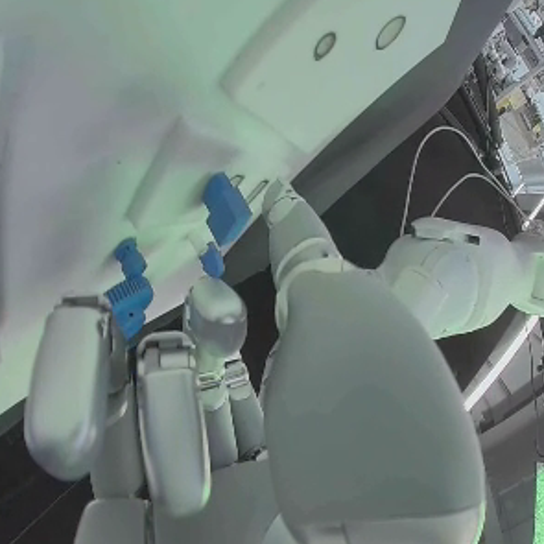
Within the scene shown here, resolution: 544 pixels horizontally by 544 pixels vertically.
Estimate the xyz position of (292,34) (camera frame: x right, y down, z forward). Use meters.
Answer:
(0.007, -0.071, 0.078)

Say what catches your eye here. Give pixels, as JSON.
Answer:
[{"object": "board", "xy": [52, 37]}]

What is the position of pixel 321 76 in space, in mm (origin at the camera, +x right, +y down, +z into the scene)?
(24, -80, 112)

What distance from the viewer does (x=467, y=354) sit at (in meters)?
1.004

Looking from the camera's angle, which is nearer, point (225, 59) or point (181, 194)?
point (225, 59)

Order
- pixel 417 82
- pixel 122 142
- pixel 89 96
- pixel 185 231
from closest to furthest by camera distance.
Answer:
1. pixel 89 96
2. pixel 122 142
3. pixel 185 231
4. pixel 417 82

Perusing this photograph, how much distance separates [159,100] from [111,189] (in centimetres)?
3.5

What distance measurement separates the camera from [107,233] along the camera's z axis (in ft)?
0.341

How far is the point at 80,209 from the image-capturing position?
7.9cm

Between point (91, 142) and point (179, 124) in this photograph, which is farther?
point (179, 124)

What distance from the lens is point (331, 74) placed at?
0.377ft

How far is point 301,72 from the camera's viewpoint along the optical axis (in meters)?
0.100

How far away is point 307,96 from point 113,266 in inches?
5.14

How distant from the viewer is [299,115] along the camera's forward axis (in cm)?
13.1

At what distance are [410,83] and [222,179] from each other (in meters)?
0.225

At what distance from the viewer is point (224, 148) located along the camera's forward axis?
0.378ft

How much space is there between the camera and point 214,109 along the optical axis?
0.311ft

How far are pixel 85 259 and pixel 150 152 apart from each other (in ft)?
0.182
